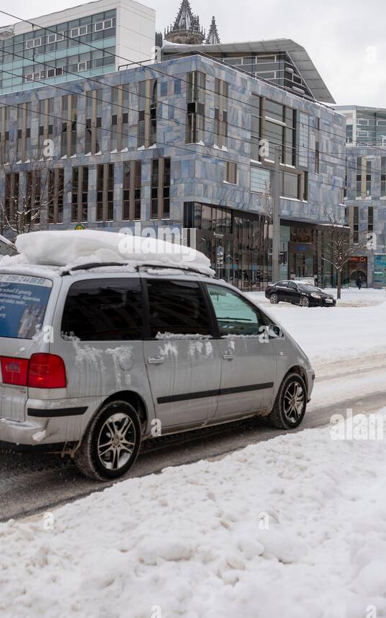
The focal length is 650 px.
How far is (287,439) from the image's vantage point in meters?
6.08

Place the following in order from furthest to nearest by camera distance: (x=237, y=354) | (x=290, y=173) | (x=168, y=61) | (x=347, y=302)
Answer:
(x=290, y=173) → (x=168, y=61) → (x=347, y=302) → (x=237, y=354)

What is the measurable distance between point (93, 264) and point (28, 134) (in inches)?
2300

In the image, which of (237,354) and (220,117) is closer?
(237,354)

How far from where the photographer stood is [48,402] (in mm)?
4702

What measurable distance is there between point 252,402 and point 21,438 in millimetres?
2696

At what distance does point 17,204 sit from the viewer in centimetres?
4913

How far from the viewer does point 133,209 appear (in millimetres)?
53822

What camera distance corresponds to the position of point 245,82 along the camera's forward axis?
179 feet

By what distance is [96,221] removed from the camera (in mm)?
55894

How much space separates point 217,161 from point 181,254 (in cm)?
4659

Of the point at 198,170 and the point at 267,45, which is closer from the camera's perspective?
the point at 198,170

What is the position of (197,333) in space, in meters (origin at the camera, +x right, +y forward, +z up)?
(0.04, 6.04, -0.22)

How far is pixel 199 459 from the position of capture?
5.87 meters

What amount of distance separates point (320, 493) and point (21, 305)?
100 inches

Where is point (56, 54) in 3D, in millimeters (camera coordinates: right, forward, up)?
(-13356, 62109, 24900)

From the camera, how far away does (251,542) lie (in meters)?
3.62

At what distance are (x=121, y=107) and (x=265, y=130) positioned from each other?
504 inches

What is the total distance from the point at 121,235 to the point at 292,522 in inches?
124

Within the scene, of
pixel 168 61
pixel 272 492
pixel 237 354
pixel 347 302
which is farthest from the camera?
pixel 168 61

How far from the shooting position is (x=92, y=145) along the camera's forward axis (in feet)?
183

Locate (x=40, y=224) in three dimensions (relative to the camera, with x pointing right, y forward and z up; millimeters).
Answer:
(-12161, 51243, 6790)

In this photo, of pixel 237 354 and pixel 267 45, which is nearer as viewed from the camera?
pixel 237 354
